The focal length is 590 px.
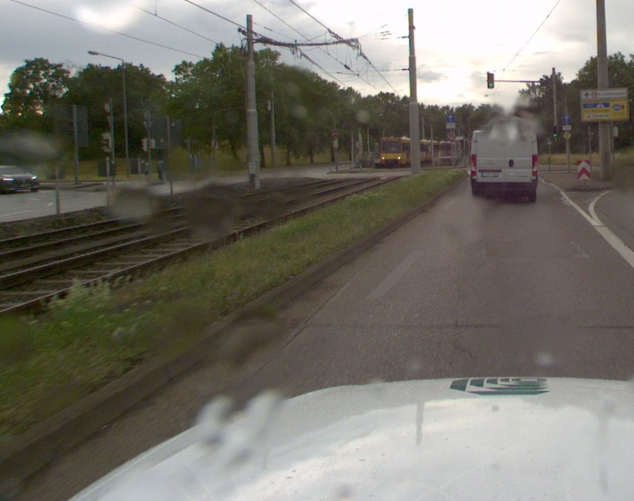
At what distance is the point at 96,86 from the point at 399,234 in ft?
285

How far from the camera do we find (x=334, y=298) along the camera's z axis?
6634 millimetres

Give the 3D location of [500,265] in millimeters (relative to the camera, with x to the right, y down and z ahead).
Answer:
(2392, 240, 7551)

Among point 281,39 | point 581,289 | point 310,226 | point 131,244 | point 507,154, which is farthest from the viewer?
point 281,39

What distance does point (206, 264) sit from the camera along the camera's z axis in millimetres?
7756

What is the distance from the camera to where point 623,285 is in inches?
237

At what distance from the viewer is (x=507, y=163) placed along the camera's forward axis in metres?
16.1

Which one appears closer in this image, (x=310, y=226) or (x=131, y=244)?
(x=310, y=226)

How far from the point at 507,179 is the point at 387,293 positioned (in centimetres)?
1073

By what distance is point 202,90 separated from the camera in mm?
76071

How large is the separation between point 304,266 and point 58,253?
18.6 feet

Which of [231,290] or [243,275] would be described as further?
[243,275]

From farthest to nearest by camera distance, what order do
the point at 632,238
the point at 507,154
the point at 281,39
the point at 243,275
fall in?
the point at 281,39 → the point at 507,154 → the point at 632,238 → the point at 243,275

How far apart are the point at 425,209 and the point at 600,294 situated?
9329 mm

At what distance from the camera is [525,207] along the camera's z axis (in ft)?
49.5

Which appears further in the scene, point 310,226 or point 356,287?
point 310,226

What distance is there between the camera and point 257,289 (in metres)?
6.45

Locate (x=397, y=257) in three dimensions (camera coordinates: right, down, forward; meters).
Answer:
(1.18, 0.11, 8.63)

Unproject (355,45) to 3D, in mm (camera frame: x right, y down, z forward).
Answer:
(1843, -9923, 28898)

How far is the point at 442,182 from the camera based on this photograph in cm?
2219

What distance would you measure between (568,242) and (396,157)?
58.8 meters

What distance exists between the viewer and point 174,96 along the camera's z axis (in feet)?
257

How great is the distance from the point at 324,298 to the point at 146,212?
14030 mm
